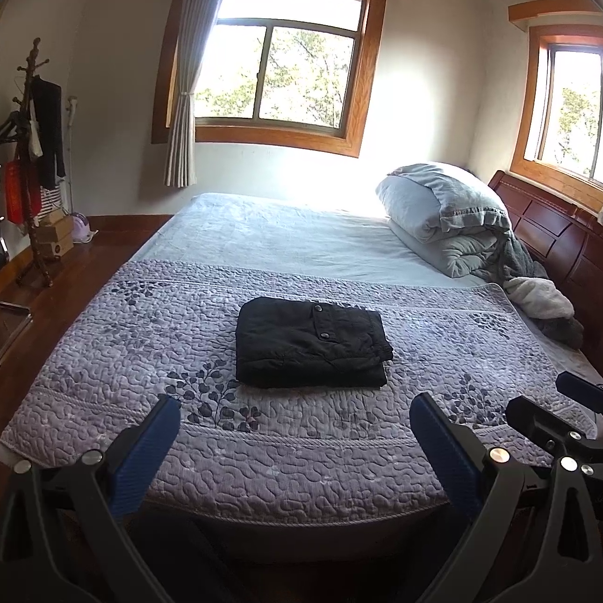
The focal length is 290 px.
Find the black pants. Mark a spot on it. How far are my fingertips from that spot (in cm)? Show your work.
Where the fingertips would meet: pixel (294, 387), depth ≈ 13.1 cm
Black pants: pixel (312, 344), depth ≈ 57.9 cm
Ahead = object depth - fingertip depth = 57.9 - 13.1 = 44.8 cm
Right of the fingertips ≈ 3.6 cm
Down from the fingertips ≈ 2.9 cm
Straight-line distance = √(ahead² + right² + down²) = √(44.8² + 3.6² + 2.9²) = 45.0 cm
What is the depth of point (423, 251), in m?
1.267
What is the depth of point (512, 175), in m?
1.442
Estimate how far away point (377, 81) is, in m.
1.653
